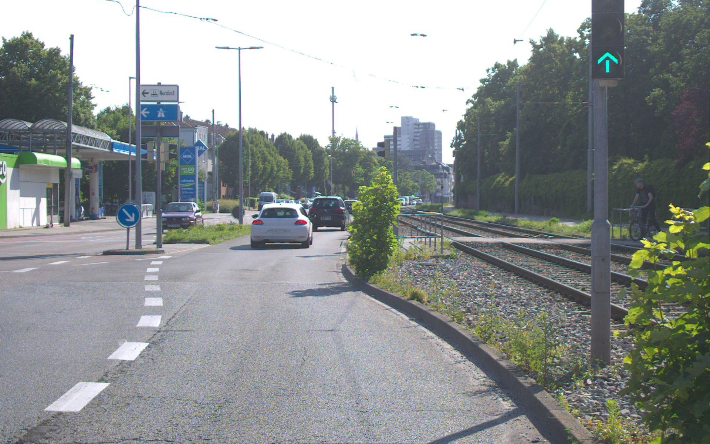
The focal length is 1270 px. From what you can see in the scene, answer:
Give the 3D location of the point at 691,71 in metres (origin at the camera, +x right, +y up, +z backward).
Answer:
(18.56, 7.97, -69.47)

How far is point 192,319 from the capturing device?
16.1 m

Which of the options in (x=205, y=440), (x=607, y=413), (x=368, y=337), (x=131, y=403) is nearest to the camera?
(x=205, y=440)

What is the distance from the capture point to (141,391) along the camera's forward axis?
10.1 meters

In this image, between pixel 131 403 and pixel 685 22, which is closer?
pixel 131 403

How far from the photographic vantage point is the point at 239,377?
10941mm

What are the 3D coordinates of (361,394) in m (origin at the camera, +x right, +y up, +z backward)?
(0.07, -1.39, -10.07)

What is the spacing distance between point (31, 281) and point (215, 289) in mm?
4082

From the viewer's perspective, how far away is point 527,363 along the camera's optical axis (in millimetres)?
10734

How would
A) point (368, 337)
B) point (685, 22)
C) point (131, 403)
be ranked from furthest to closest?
point (685, 22) > point (368, 337) > point (131, 403)

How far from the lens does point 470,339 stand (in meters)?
12.9

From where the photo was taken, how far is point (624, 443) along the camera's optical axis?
279 inches

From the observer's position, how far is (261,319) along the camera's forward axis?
52.9 ft

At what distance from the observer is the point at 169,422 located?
874cm

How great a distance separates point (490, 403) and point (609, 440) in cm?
238

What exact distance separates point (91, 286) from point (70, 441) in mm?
13867

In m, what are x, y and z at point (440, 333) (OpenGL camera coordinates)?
(1.00, -1.31, -14.40)

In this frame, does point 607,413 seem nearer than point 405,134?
Yes

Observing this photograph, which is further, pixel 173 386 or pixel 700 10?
pixel 700 10

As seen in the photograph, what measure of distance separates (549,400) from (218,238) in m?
33.1

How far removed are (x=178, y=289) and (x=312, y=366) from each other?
9.64 m

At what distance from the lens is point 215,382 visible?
34.8 feet

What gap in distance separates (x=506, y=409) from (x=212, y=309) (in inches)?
328
